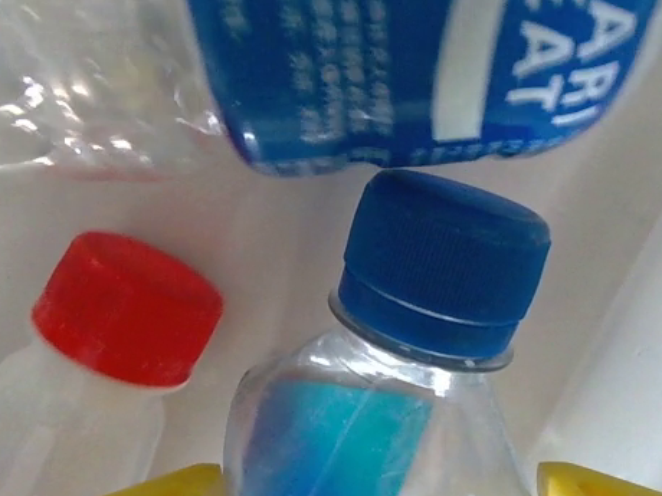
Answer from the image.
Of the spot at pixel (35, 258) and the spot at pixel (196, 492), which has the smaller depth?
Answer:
the spot at pixel (196, 492)
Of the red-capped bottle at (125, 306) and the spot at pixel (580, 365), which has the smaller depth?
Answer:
the red-capped bottle at (125, 306)
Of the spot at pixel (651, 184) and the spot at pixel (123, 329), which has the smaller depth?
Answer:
the spot at pixel (123, 329)
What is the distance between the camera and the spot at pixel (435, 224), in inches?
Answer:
3.4 inches
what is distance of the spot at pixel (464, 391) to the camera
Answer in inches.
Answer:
3.7 inches
